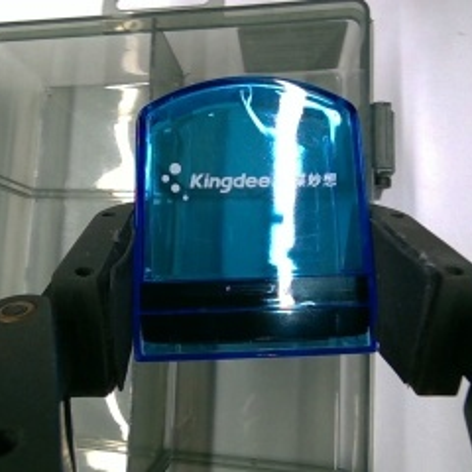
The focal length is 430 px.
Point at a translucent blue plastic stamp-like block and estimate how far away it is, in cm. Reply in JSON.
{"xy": [252, 290], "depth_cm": 8.2}
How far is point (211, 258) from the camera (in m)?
0.083
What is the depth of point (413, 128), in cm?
15.5
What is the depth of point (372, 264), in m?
0.085
